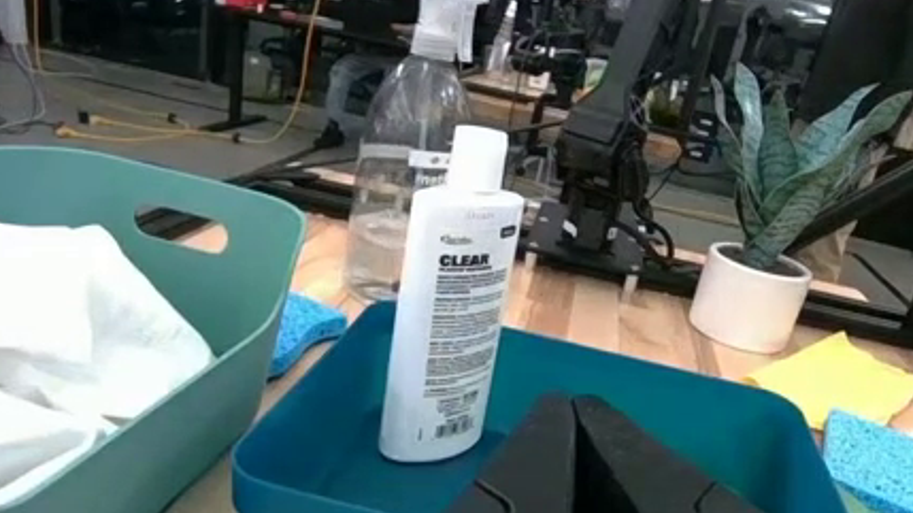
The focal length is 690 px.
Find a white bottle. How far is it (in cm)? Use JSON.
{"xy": [462, 213], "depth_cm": 33.1}
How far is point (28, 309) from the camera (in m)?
0.279
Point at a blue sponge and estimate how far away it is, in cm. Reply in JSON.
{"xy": [875, 460], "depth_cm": 45.3}
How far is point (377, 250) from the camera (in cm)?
55.3
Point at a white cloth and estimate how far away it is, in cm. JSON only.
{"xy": [9, 341], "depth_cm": 27.1}
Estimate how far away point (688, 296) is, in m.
0.746
